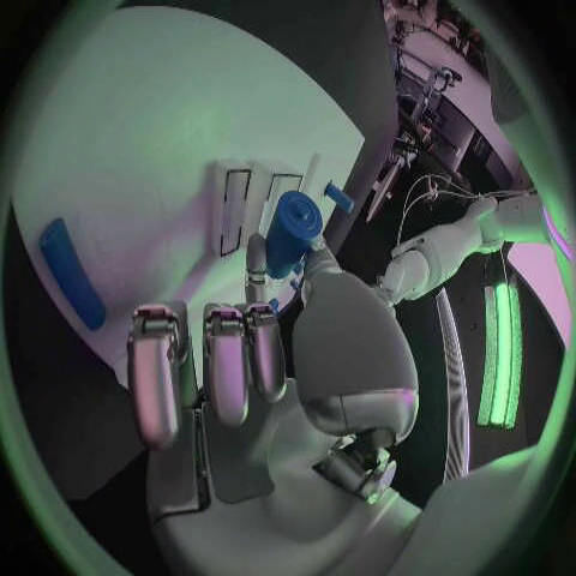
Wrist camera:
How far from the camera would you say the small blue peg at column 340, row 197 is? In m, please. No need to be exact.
0.20
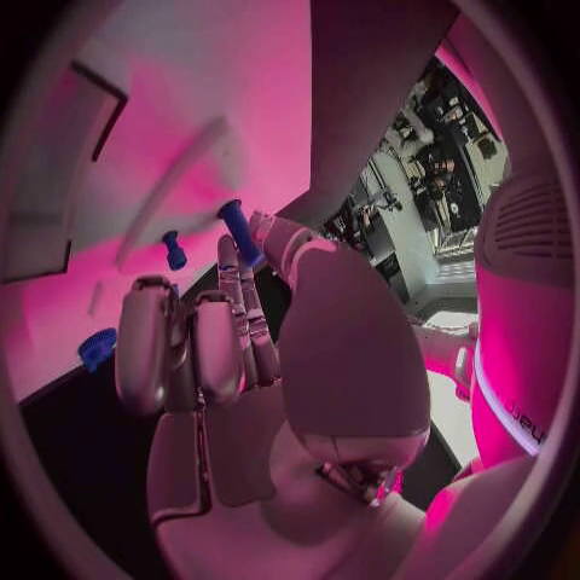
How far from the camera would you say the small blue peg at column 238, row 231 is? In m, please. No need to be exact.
0.12
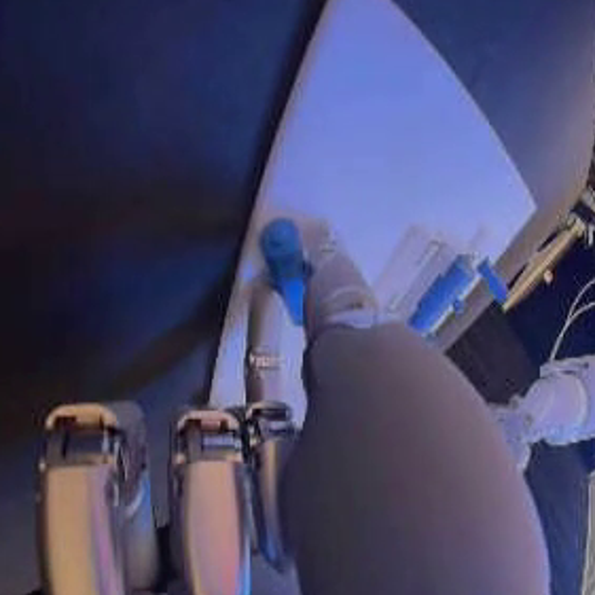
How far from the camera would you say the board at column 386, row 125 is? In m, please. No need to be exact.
0.11
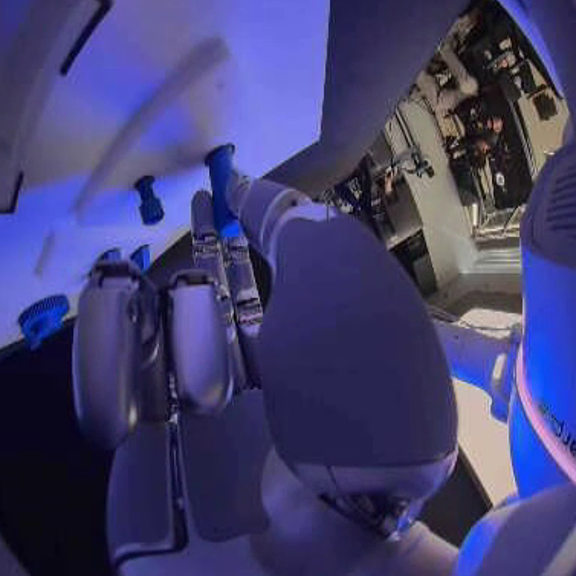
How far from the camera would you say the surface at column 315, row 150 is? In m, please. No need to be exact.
0.24
